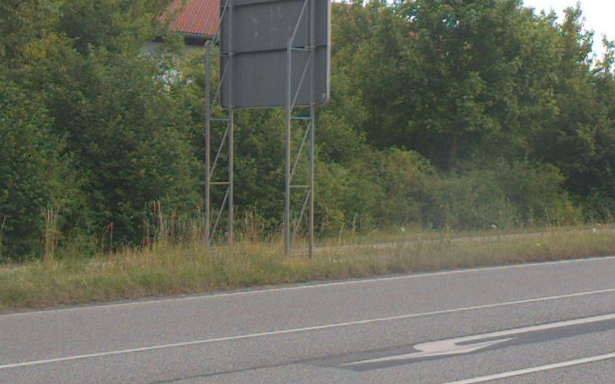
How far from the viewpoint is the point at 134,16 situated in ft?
107

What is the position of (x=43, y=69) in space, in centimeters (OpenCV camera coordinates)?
(-562, -249, 2712)

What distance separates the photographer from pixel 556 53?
35.1m

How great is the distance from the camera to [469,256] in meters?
20.4

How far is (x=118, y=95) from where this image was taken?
2530 cm

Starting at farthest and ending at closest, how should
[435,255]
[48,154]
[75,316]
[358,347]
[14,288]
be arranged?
[48,154] → [435,255] → [14,288] → [75,316] → [358,347]

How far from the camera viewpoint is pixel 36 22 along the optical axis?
93.9ft

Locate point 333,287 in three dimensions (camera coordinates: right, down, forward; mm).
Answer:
(348, 1221, 17145)

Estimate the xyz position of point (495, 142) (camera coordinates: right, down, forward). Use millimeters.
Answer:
(5355, -1347, 36287)

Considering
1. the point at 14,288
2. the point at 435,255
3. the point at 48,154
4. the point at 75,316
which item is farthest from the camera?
the point at 48,154

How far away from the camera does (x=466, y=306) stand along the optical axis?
14.4 metres

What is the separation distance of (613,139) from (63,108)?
18104 millimetres

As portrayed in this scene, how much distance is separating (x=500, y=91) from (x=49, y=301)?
20959mm

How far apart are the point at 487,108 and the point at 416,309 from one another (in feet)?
68.0

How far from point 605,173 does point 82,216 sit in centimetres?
1838

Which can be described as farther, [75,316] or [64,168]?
[64,168]

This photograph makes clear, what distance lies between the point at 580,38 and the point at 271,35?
21.9m

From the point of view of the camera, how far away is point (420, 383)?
30.1ft

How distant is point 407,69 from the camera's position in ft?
116

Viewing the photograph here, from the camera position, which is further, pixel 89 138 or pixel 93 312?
pixel 89 138

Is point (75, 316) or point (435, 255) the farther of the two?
point (435, 255)

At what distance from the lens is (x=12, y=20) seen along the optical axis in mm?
25117

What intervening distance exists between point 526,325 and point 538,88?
28.3 m
